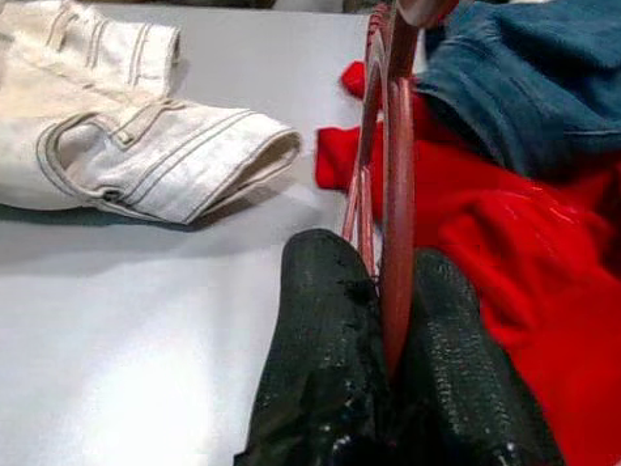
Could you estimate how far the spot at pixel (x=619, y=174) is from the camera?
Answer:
272 mm
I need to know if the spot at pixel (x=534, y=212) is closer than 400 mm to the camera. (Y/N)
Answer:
Y
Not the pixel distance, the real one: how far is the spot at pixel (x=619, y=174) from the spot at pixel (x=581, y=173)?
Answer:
18 mm
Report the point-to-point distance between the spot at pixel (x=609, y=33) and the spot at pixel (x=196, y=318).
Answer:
271 mm
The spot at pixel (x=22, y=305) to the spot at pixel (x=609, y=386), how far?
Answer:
251 mm
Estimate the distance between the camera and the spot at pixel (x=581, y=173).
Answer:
281 mm
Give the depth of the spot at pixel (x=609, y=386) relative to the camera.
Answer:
188 mm
